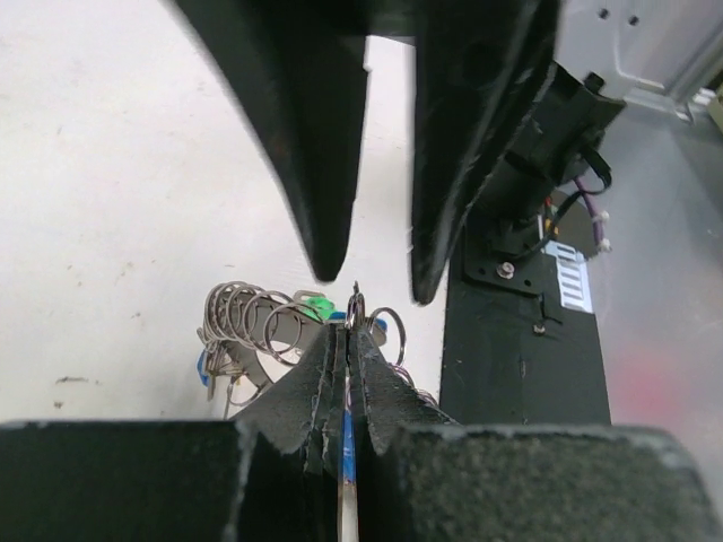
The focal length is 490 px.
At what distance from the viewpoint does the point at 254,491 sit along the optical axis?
3.8 cm

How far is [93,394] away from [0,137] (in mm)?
248

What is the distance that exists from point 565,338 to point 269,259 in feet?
0.799

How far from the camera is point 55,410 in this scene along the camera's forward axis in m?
0.283

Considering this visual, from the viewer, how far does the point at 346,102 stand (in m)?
0.142

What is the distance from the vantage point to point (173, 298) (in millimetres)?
341

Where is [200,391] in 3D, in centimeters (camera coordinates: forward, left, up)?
(30.7, 10.2, -7.6)

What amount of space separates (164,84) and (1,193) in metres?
0.182

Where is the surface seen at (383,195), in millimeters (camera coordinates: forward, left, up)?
(443, -19, 67)

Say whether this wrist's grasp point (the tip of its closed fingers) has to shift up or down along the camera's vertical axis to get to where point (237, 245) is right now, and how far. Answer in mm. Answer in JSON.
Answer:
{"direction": "up", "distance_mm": 39}

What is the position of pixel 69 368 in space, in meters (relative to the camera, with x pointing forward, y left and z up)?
(0.299, 0.181, -0.061)

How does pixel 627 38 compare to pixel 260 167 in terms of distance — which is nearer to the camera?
pixel 627 38

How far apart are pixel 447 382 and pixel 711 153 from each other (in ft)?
1.638

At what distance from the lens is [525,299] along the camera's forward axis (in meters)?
0.411

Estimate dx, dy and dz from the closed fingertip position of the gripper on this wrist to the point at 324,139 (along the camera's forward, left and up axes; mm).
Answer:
(-15, 6, 56)

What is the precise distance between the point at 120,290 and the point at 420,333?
0.710 ft

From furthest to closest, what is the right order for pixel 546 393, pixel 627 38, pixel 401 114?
pixel 401 114 → pixel 546 393 → pixel 627 38

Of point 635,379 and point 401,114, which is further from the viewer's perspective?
point 401,114

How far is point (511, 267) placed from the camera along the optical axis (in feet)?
1.365

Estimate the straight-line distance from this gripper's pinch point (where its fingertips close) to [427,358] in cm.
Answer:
22.0

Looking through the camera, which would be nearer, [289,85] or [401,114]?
[289,85]

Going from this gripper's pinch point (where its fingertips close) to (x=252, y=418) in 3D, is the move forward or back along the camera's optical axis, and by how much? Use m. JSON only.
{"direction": "back", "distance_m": 0.072}

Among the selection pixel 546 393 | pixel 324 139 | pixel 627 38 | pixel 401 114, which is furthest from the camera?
pixel 401 114

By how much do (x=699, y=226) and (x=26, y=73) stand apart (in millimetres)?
680

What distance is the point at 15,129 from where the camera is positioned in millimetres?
400

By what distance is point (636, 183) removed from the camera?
1.771 feet

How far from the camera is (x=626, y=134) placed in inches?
23.30
